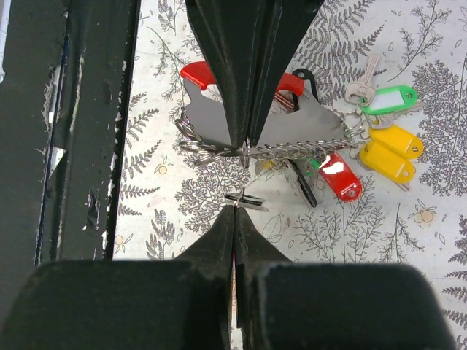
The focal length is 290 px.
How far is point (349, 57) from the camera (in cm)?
25.7
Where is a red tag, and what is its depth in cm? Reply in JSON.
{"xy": [336, 173], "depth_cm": 23.2}
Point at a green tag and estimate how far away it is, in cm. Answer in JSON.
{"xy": [395, 98], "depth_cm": 24.9}
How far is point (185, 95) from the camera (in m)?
0.26
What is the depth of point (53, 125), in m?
0.26
